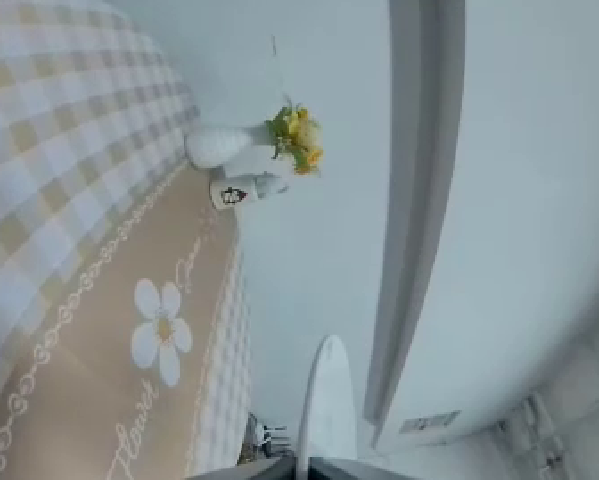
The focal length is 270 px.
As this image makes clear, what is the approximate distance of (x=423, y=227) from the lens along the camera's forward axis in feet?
3.322

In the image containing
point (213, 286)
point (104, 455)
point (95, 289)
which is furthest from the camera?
point (213, 286)

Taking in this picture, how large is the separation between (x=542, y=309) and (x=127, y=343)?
68.19 inches

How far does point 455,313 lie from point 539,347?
90.4 centimetres

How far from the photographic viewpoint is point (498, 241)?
2.993ft

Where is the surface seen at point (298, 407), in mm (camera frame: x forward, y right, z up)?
(1711, -4, -1218)

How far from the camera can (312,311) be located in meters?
1.211

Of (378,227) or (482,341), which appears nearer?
(378,227)

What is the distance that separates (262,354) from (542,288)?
58.07 inches

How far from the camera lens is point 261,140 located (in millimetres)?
639

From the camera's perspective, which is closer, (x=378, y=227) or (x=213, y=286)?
(x=213, y=286)

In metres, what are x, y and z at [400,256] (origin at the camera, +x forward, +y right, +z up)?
(1.092, 0.415, -0.054)

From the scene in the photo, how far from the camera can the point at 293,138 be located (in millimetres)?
611

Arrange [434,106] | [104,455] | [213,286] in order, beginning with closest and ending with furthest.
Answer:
[104,455]
[213,286]
[434,106]

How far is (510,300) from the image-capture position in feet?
3.527

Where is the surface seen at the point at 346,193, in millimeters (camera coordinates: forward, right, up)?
(959, 162, 163)

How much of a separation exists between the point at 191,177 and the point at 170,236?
20.5 cm

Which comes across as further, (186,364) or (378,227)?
(378,227)

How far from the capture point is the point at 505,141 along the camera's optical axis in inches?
28.70

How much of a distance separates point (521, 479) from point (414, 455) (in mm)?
1179

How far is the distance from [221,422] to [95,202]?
49.4cm

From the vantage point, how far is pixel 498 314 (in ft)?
3.678

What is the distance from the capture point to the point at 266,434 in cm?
189.8
